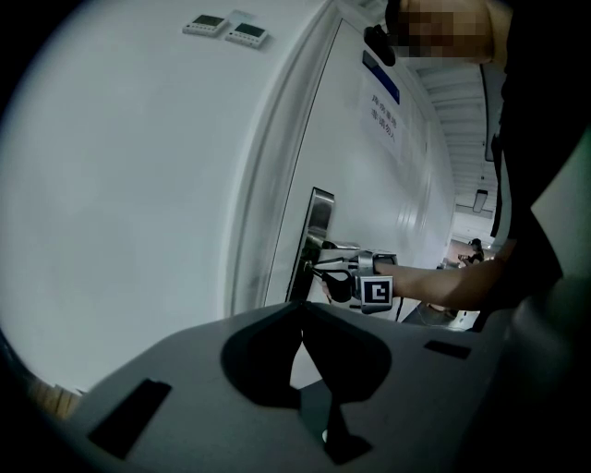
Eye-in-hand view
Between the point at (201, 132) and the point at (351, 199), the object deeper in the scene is the point at (351, 199).
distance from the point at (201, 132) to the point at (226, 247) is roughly 21.6 cm
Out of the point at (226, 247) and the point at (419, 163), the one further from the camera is the point at (419, 163).
